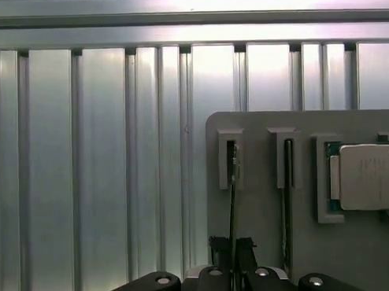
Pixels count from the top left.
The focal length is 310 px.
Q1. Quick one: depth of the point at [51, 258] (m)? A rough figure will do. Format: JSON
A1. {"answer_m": 0.23}

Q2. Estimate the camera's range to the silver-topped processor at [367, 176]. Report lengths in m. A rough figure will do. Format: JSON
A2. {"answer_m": 0.19}

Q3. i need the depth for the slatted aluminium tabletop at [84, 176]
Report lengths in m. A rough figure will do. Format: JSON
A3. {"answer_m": 0.23}

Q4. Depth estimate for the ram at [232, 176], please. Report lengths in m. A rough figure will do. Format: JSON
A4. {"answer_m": 0.19}

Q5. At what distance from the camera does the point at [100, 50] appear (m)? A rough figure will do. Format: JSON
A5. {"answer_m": 0.23}

